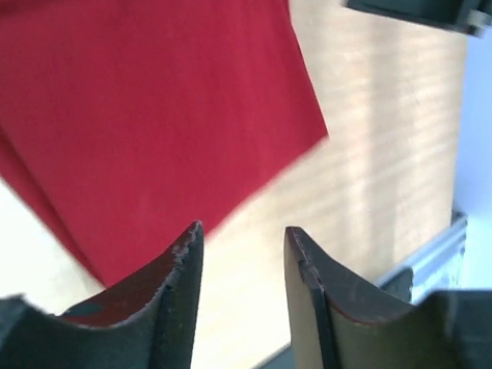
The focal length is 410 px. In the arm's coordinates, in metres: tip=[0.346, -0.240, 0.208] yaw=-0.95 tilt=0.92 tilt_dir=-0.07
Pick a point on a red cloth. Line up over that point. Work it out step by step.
Red cloth: pixel (135, 90)
Spot straight below the gripper: (83, 164)
Gap right in the picture ≈ 0.041 m
Gap up in the picture ≈ 0.048 m
Picture right, in the arm's axes = (cos(yaw), sin(yaw)) = (cos(-0.95), sin(-0.95)) = (0.582, -0.813)
Picture up, in the arm's axes = (-sin(yaw), cos(yaw)) = (0.813, 0.582)
Move = gap right × picture right + gap up × picture up = 0.041 × (0.582, -0.813) + 0.048 × (0.813, 0.582) = (0.063, -0.005) m
New position = tip + move = (0.346, -0.240) + (0.063, -0.005) = (0.409, -0.245) m
Distance to move = √(0.063² + (-0.005)²) = 0.063 m
Lined up before the move (within 0.02 m)? 0.063 ≥ 0.02, so no
